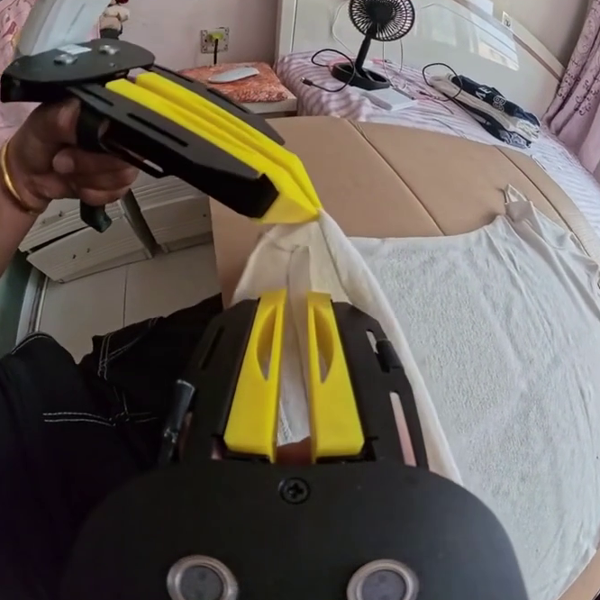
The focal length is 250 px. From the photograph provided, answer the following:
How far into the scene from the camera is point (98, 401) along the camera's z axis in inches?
7.53

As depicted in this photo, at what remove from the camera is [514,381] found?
194 millimetres

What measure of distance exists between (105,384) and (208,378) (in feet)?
0.705

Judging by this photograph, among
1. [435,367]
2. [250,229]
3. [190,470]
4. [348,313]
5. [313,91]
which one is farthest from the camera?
[313,91]

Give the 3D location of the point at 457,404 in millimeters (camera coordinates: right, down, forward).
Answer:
(134, 89, 182)

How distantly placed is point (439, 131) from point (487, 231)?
399 mm

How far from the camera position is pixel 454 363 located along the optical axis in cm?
19.8

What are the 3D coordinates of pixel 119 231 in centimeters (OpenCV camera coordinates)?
(-67.0, -25.1, 78.0)

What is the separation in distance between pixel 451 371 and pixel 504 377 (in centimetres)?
7.1

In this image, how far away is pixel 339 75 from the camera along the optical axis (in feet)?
1.845

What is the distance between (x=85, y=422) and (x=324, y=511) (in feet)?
0.787

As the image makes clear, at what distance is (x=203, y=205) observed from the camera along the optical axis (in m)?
0.827

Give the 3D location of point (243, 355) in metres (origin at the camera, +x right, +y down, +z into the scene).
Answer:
(-0.019, 0.019, 0.083)

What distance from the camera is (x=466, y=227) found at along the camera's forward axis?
296 millimetres

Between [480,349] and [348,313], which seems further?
[480,349]

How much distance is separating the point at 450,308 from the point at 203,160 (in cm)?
23.8

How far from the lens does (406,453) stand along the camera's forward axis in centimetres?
5.8

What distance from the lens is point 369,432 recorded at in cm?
6.1

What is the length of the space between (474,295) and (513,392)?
0.109 m

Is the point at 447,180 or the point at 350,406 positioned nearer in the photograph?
the point at 350,406

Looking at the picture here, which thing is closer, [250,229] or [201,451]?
[201,451]

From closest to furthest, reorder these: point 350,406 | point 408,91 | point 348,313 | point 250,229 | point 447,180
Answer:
point 350,406, point 348,313, point 250,229, point 447,180, point 408,91

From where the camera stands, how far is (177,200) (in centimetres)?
76.6
